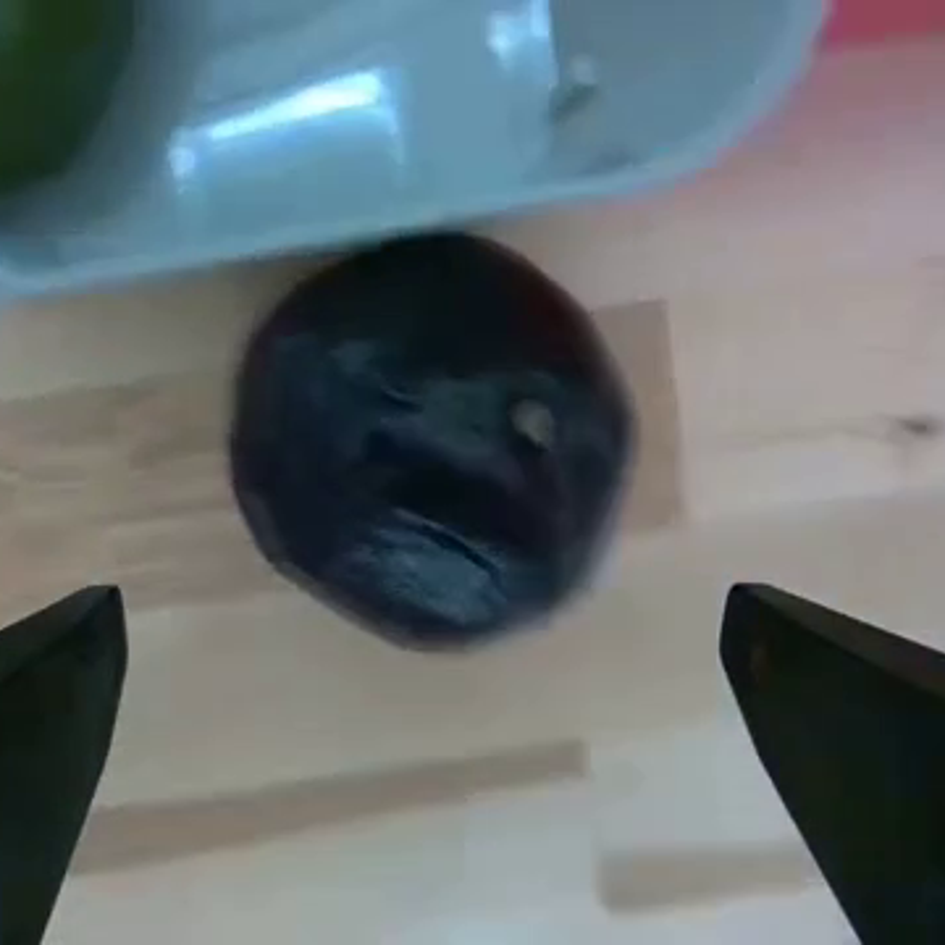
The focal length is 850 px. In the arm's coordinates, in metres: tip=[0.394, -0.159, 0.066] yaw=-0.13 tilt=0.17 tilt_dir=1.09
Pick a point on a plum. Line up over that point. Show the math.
Plum: pixel (434, 431)
Where the gripper would land: (411, 594)
Error right in the image ≈ 0.003 m
Error up in the image ≈ 0.025 m
Image right, in the arm's axes = (cos(yaw), sin(yaw)) = (cos(-0.13), sin(-0.13)) = (0.992, -0.130)
Image up, in the arm's axes = (-sin(yaw), cos(yaw)) = (0.130, 0.992)
Move = error right × image right + error up × image up = 0.003 × (0.992, -0.130) + 0.025 × (0.130, 0.992) = (0.006, 0.024) m
Target = tip + move = (0.394, -0.159) + (0.006, 0.024) = (0.400, -0.135) m
Distance to move = √(0.006² + 0.024²) = 0.025 m
Lined up before the move (within 0.02 m)? 0.025 ≥ 0.02, so no
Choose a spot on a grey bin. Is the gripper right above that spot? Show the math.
Grey bin: pixel (284, 158)
Where the gripper would land: (411, 594)
Error right in the image ≈ -0.018 m
Error up in the image ≈ 0.070 m
Image right, in the arm's axes = (cos(yaw), sin(yaw)) = (cos(-0.13), sin(-0.13)) = (0.992, -0.130)
Image up, in the arm's axes = (-sin(yaw), cos(yaw)) = (0.130, 0.992)
Move = error right × image right + error up × image up = -0.018 × (0.992, -0.130) + 0.070 × (0.130, 0.992) = (-0.009, 0.072) m
Target = tip + move = (0.394, -0.159) + (-0.009, 0.072) = (0.385, -0.087) m
Distance to move = √((-0.009)² + 0.072²) = 0.073 m
Lined up (within 0.02 m)? 0.073 ≥ 0.02, so no
